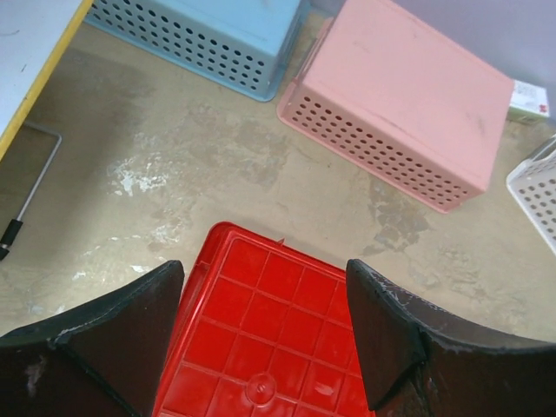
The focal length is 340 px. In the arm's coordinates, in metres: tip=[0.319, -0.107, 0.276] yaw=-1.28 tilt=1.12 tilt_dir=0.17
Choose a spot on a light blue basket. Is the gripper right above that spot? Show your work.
Light blue basket: at (236, 43)
Going straight down, the gripper lands at: (223, 289)
Error right in the picture ≈ 0.001 m
Error up in the picture ≈ 0.269 m
Picture right, in the arm's axes = (cos(yaw), sin(yaw)) = (cos(-1.28), sin(-1.28)) = (0.287, -0.958)
Picture up, in the arm's axes = (-sin(yaw), cos(yaw)) = (0.958, 0.287)
Move = error right * picture right + error up * picture up = 0.001 * (0.287, -0.958) + 0.269 * (0.958, 0.287) = (0.258, 0.076) m
Goal = tip + move = (0.319, -0.107) + (0.258, 0.076) = (0.577, -0.031) m
Length of the move = sqrt(0.258^2 + 0.076^2) = 0.269 m
Lined up (within 0.02 m)? 0.269 >= 0.02, so no
